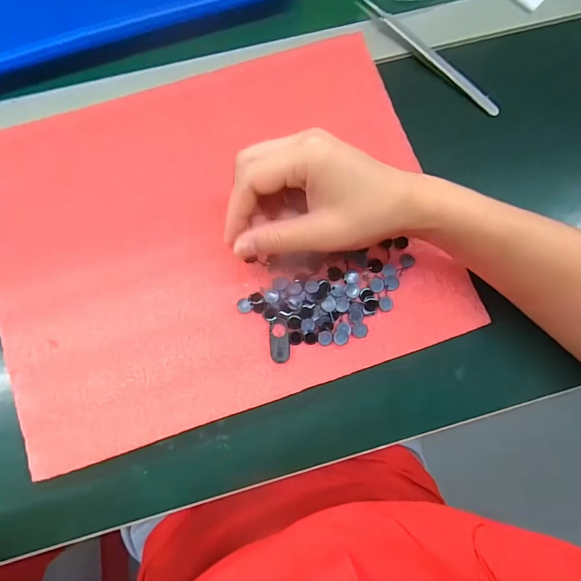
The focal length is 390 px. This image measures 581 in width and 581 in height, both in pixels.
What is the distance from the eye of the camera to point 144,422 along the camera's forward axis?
10.35 inches

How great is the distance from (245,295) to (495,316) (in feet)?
0.61

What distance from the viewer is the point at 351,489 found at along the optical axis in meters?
0.37

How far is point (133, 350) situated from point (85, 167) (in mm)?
149

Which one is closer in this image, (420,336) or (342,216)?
(342,216)

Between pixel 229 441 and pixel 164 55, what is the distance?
1.110ft

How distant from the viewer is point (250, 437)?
27.5cm

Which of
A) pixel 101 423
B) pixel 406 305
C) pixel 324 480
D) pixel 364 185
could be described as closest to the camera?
pixel 364 185

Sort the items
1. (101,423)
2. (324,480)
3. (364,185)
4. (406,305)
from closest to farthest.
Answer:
(364,185) < (101,423) < (406,305) < (324,480)

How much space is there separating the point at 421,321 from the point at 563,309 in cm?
9.5

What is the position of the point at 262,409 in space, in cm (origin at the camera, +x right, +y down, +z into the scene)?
(-2.0, 8.6, 27.8)

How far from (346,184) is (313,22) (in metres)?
0.23

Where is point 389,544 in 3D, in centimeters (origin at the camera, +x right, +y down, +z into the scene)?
(5.8, 15.0, 23.0)

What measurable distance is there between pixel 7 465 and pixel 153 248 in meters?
0.18

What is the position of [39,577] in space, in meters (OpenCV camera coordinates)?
(-0.386, 0.442, 0.571)

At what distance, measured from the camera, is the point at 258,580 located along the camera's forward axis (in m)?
0.23

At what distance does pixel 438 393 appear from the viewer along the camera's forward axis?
29.2 cm

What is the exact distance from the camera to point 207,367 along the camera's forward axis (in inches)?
10.77

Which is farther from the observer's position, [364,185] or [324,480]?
[324,480]

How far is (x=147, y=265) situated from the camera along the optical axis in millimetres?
284

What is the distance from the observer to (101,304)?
0.907 feet

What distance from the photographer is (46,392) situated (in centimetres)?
26.2

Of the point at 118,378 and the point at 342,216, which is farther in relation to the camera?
the point at 118,378
